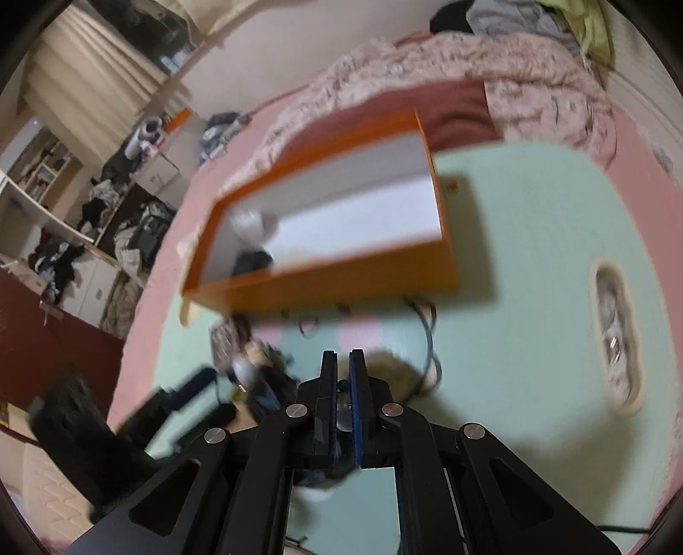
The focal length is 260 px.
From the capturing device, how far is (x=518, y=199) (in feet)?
0.56

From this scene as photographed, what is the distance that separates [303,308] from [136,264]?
175.5 cm

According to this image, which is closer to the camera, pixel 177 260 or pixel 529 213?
pixel 529 213

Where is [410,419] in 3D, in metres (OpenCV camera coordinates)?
(0.022, 0.041, 0.075)

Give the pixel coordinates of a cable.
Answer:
(429,337)

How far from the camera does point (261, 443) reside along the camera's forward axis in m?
0.06

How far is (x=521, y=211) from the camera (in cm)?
16.5

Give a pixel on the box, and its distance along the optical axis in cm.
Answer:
(342, 273), 15.6 cm

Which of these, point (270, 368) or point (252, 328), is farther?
point (252, 328)

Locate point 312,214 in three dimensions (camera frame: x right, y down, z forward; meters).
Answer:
(-0.032, -0.082, 0.274)

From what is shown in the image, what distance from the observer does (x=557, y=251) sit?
139mm

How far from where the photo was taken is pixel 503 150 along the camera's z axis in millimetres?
194

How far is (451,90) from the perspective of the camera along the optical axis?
0.26m

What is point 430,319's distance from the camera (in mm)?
171

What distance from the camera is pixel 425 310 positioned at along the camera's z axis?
17.5 centimetres

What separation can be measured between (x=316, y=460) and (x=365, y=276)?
11.1cm

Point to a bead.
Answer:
(342, 410)

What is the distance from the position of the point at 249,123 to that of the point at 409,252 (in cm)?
142.6

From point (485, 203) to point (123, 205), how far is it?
7.026 ft

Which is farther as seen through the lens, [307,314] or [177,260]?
[177,260]
